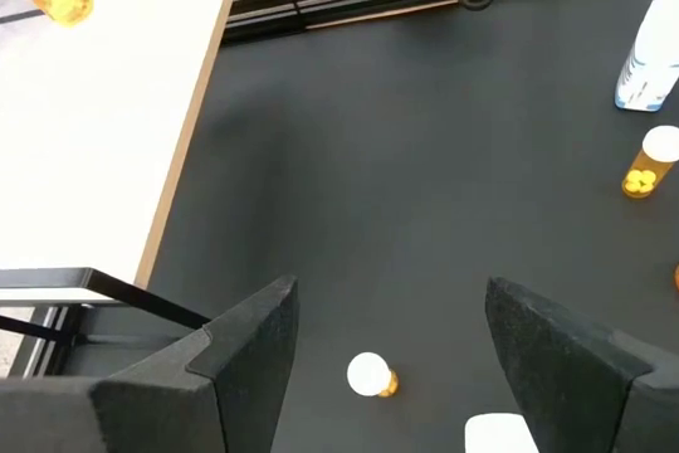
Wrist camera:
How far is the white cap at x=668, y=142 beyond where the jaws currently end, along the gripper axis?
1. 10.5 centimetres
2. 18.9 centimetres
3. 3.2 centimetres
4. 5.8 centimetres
2
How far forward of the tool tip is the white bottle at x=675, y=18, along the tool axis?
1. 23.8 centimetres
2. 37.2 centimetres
1
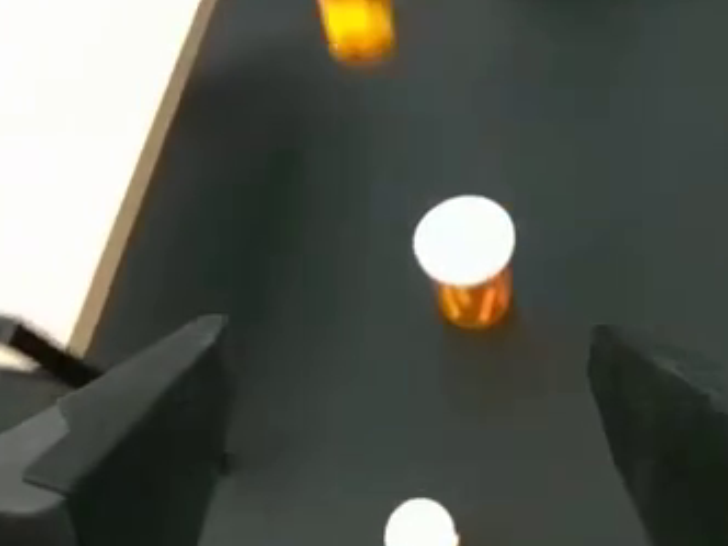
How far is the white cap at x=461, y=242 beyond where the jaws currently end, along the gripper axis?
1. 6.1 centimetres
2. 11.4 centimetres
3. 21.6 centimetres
3
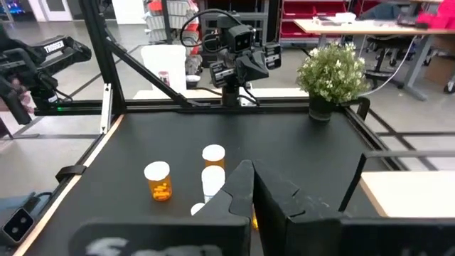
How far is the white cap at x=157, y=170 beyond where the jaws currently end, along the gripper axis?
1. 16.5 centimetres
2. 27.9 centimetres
2
